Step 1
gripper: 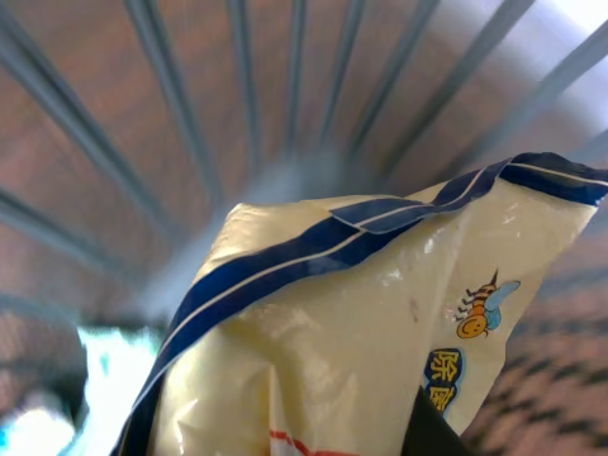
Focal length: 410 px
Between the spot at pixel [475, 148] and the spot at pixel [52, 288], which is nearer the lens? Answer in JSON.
{"value": "spot at pixel [52, 288]"}

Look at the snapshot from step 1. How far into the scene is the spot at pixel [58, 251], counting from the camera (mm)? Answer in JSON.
{"value_mm": 188}

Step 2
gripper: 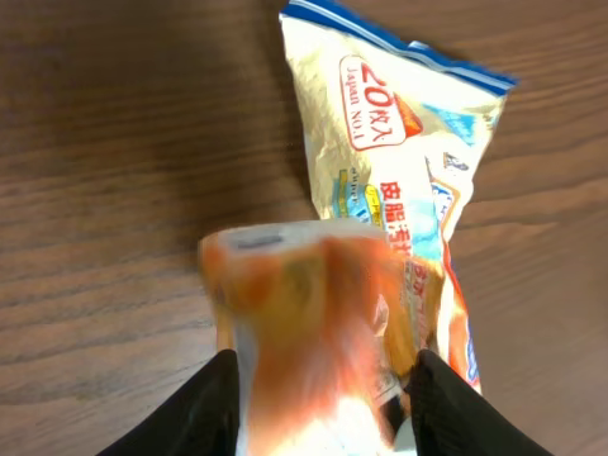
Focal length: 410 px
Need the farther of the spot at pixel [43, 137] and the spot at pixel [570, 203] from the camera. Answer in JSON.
{"value": "spot at pixel [570, 203]"}

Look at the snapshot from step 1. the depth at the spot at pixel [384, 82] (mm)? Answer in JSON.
{"value_mm": 264}

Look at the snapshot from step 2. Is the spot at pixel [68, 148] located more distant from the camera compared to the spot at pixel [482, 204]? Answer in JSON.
{"value": false}

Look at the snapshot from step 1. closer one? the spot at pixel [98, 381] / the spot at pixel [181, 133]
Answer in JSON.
{"value": "spot at pixel [181, 133]"}

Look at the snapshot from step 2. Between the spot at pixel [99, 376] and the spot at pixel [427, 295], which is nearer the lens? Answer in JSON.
{"value": "spot at pixel [427, 295]"}

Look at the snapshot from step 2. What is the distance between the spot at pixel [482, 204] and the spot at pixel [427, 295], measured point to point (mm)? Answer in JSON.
{"value_mm": 128}

